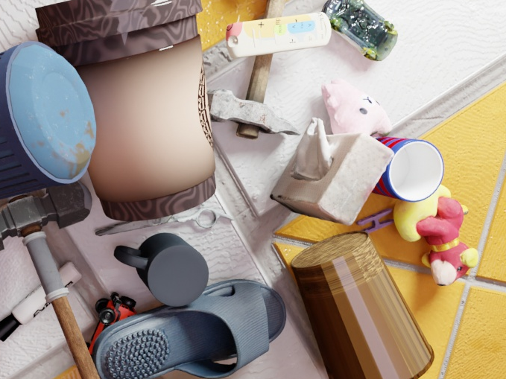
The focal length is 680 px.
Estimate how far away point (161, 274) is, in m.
0.76
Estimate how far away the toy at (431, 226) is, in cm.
88.3
